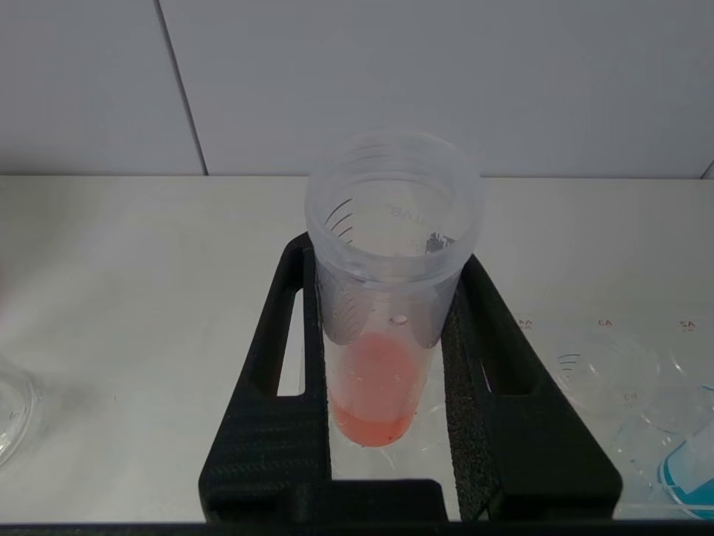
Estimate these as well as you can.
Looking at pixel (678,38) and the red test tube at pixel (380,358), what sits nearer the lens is the red test tube at pixel (380,358).
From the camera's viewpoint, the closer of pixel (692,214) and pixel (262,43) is pixel (262,43).
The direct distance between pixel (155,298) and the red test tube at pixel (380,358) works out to 24 centimetres.
